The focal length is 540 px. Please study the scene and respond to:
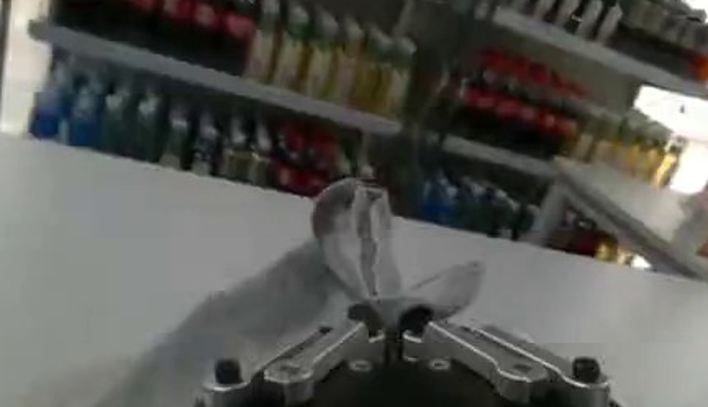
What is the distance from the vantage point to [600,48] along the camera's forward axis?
1.488 m

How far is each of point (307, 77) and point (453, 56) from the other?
36.1 centimetres

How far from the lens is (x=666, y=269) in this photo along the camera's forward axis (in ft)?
3.544

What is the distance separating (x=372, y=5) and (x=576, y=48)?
60.5 centimetres

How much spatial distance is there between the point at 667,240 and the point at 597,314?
1.798 feet

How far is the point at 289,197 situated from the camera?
0.624 meters

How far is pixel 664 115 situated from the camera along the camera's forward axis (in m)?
1.842

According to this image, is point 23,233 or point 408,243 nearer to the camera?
point 23,233

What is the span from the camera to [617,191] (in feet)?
4.203

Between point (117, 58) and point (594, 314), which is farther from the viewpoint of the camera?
point (117, 58)

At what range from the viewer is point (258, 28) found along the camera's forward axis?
126.6 centimetres

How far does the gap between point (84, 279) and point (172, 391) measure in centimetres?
11.8

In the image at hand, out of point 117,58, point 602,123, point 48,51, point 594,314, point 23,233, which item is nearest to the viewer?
point 23,233

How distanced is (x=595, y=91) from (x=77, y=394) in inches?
78.44

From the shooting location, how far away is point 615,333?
23.37 inches

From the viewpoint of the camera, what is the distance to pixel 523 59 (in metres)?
1.666

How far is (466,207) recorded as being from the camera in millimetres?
1579

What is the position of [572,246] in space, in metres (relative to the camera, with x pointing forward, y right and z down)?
(1.770, 0.716, 0.141)

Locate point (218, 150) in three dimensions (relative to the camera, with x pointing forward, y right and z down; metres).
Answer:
(1.365, -0.342, -0.136)

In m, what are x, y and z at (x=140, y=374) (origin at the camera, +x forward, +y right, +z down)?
(0.330, -0.129, 0.103)

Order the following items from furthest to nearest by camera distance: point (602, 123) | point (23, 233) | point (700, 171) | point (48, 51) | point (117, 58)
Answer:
point (700, 171)
point (602, 123)
point (48, 51)
point (117, 58)
point (23, 233)

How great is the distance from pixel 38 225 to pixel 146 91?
1.029 meters

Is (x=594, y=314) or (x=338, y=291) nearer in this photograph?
(x=338, y=291)
